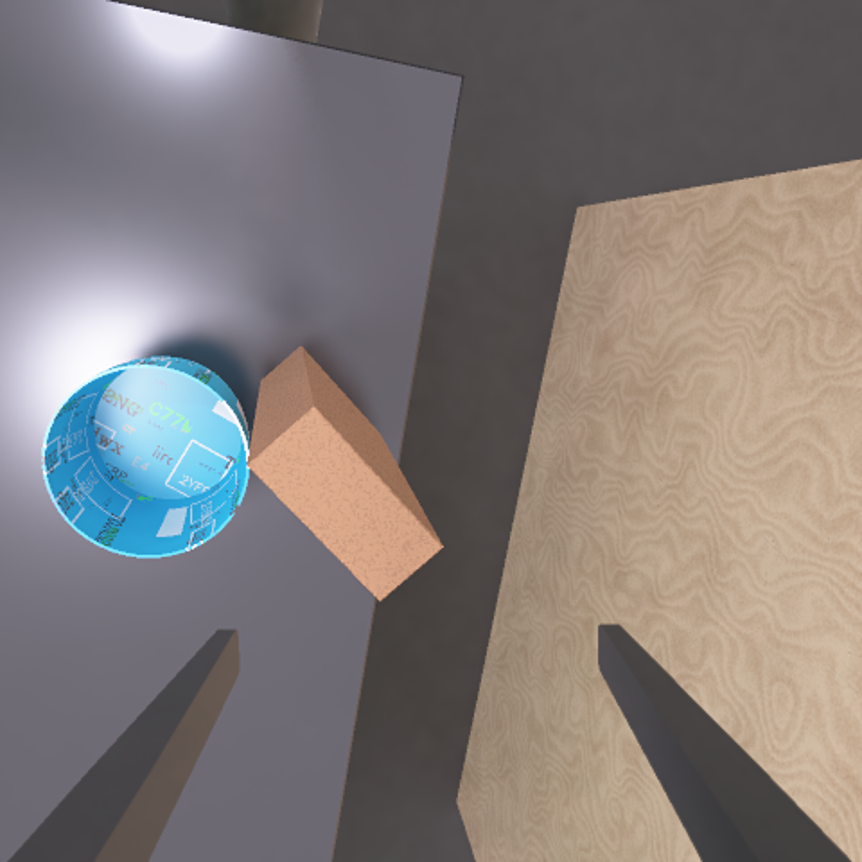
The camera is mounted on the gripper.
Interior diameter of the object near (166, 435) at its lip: 116 mm
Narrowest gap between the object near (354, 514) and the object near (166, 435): 14 mm
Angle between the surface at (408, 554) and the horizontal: 0°
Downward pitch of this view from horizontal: 73°
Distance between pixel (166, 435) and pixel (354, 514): 254 mm
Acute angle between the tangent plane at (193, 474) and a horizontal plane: 0°
